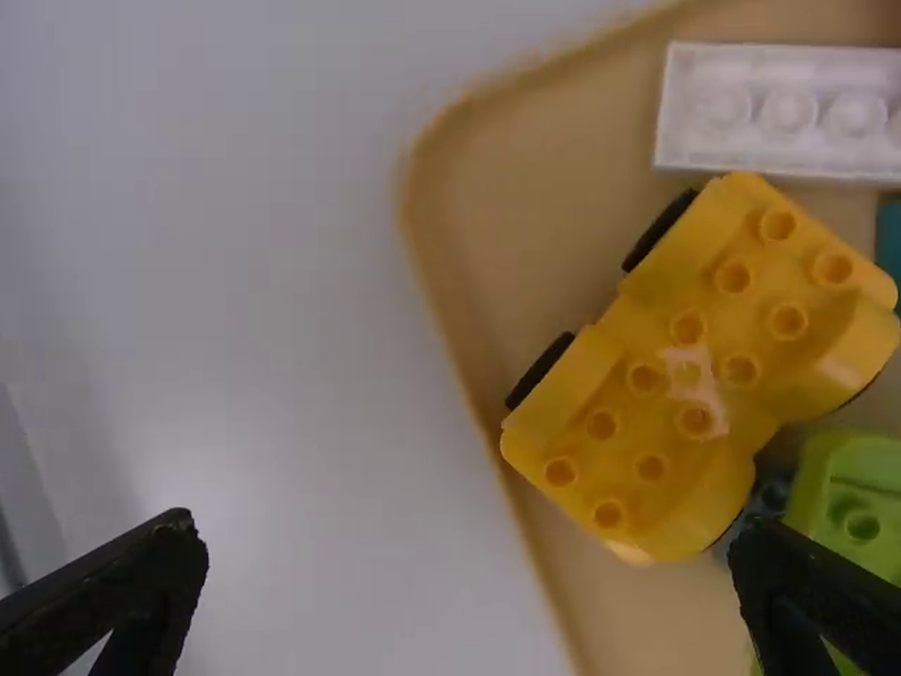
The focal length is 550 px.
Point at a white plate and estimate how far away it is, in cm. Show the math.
Pixel: (775, 110)
Edge pixels: (776, 177), (781, 46)
Span in pixels = sqrt((781 - 776)^2 + (177 - 46)^2) = 131 px
Physical span ≈ 3.4 cm
Distance from the camera = focal length * physical span / span in pixels = 550 * 3.4 / 131 = 14.3 cm
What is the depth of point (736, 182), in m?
0.137
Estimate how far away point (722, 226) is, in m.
0.129
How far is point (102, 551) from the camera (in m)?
0.074
